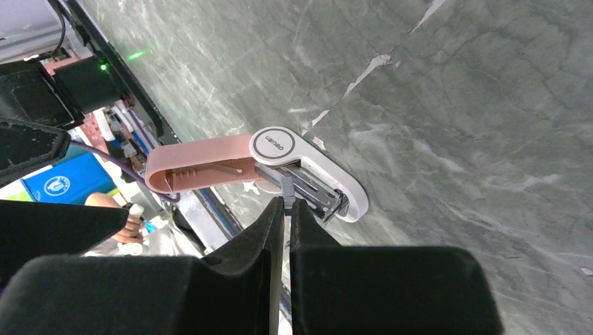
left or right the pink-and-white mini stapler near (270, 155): left
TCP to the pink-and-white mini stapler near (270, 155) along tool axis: 2.2 cm
